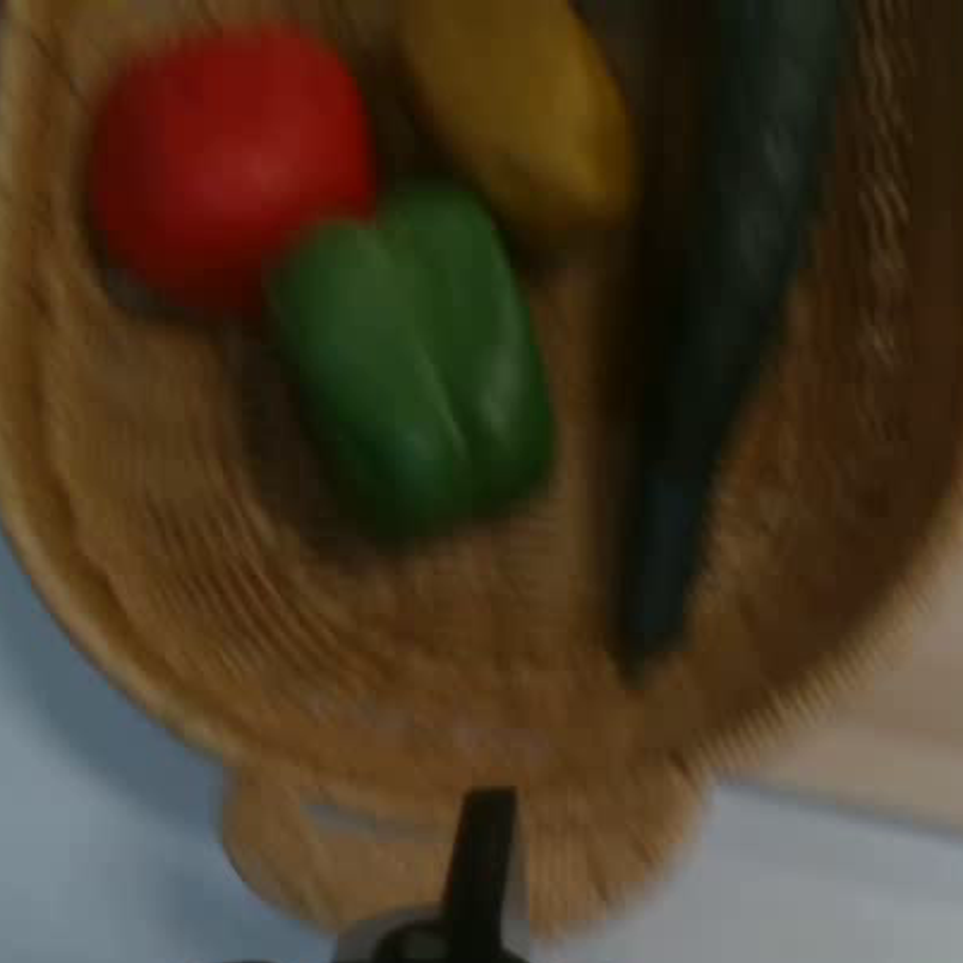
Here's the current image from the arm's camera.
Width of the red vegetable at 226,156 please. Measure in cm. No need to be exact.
8 cm
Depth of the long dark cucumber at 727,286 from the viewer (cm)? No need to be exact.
37 cm
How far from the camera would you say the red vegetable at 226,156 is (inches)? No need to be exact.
15 in
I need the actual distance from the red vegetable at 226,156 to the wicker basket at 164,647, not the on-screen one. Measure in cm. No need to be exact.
13 cm
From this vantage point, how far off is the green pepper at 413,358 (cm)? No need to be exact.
37 cm
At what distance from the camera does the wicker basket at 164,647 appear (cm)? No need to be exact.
38 cm
